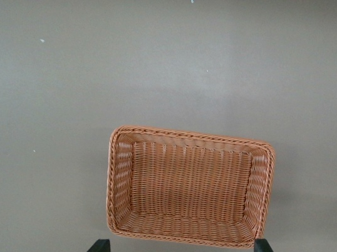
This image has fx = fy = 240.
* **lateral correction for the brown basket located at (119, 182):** left
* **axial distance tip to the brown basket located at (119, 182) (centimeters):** 36.3
